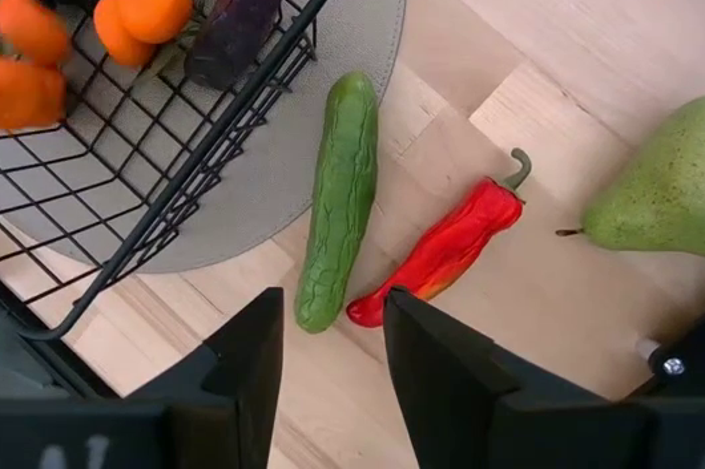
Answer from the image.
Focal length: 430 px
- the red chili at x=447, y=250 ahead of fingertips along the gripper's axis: 13 centimetres
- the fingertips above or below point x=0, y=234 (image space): Below
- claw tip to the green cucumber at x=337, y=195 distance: 15 centimetres
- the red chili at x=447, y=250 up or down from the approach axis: Down
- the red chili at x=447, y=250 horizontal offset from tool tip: Right: 7 centimetres
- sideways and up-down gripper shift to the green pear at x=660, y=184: Right: 16 centimetres and up: 0 centimetres
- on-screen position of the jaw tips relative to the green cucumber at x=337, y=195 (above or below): Below
